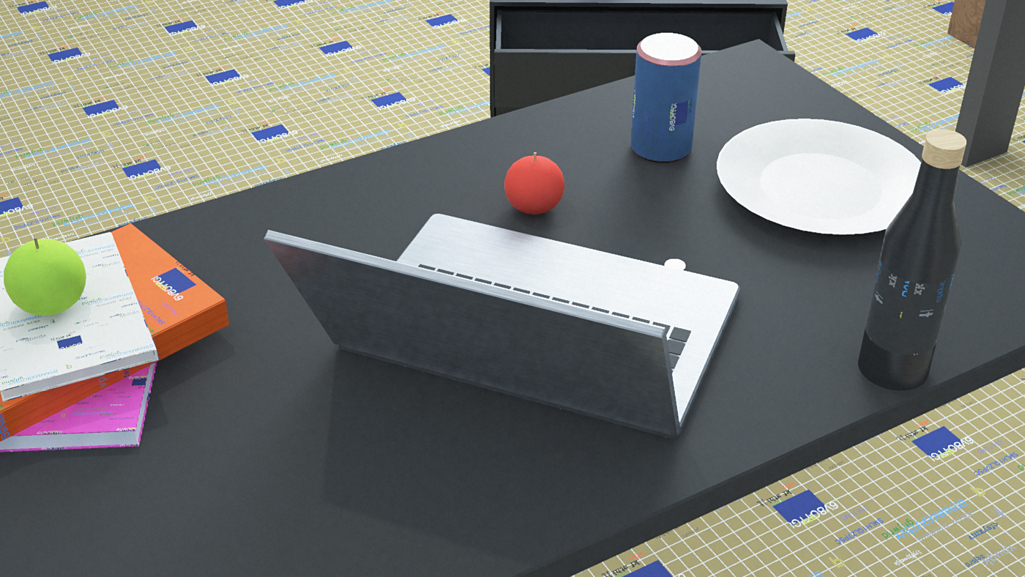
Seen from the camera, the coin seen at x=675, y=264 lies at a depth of 4.3 feet.
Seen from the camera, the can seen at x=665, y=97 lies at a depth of 4.6 feet.
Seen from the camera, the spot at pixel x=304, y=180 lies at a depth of 4.6 feet.
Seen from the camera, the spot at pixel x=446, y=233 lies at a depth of 4.3 feet.
